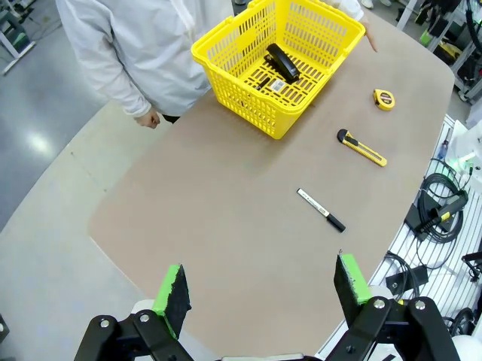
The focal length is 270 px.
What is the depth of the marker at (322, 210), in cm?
60.6
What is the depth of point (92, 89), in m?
1.77
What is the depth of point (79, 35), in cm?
48.6
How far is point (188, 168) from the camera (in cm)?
62.0
